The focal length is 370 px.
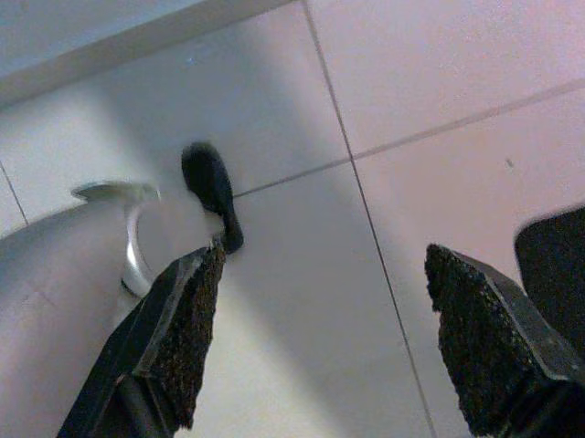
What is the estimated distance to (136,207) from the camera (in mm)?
259

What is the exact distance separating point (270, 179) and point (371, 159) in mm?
170

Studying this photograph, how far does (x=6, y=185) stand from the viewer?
24.35 inches

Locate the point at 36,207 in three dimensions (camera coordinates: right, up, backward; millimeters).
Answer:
(-433, 11, -623)

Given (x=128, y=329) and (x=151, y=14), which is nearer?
(x=128, y=329)

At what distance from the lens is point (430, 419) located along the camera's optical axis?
0.659 metres

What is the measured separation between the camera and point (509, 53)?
579 mm

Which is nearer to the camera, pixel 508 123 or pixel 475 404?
pixel 475 404

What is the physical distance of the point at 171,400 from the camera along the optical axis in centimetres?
7.3

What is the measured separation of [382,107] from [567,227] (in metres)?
0.371

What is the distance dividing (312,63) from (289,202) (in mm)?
226

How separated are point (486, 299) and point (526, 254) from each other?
65.0 cm

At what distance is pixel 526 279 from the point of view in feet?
2.038

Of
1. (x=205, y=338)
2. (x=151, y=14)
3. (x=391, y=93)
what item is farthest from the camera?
(x=391, y=93)

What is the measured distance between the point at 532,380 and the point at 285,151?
55.3 cm

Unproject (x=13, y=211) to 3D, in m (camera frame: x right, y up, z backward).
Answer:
(-0.472, 0.005, -0.623)

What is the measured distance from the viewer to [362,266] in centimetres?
63.7

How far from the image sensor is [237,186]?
24.31 inches

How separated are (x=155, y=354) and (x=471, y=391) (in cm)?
7.0

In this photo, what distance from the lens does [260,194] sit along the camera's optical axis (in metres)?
0.636

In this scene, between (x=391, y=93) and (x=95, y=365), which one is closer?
(x=95, y=365)

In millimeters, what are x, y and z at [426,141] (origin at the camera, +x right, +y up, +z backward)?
(218, 118, -604)

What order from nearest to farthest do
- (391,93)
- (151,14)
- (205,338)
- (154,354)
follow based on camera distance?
(154,354)
(205,338)
(151,14)
(391,93)
